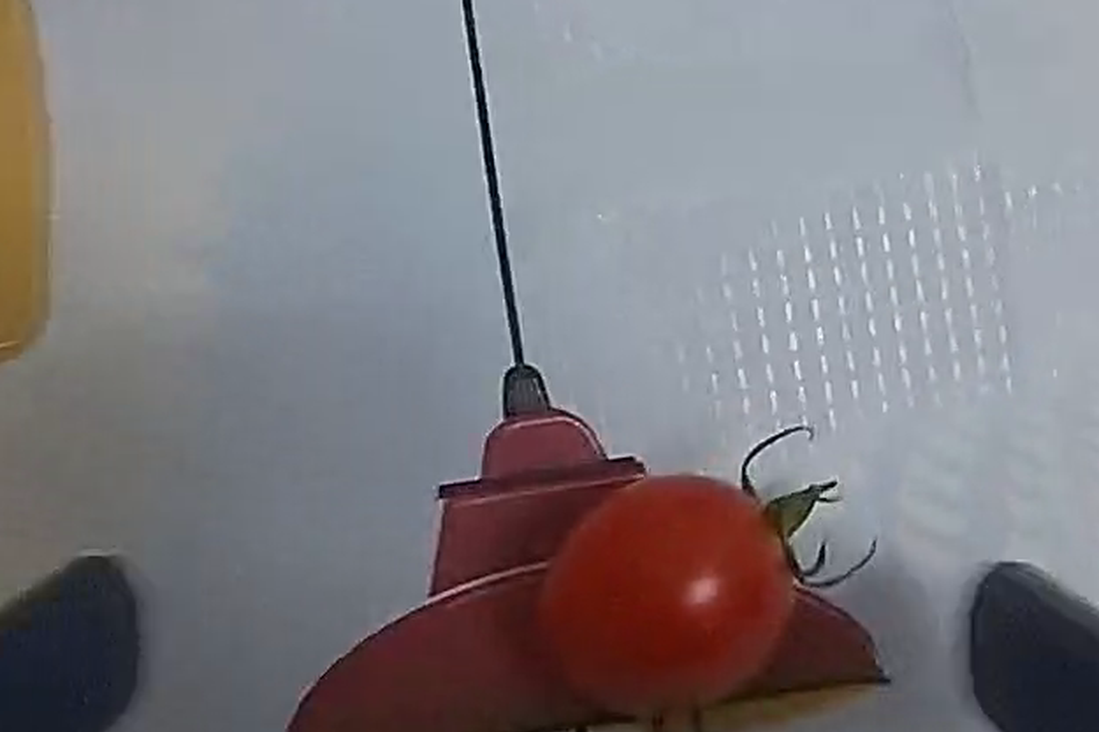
what's the camera-frame offset from the white printed cloth @ (x=771, y=67) to the red cherry tomato @ (x=669, y=593) (left/right, up/down, forward/back)? (Unit: m) Round it.
left 0.02 m, down 0.07 m, back 0.05 m

Does the width of the red cherry tomato @ (x=669, y=593) exceed 0.07 m?
no

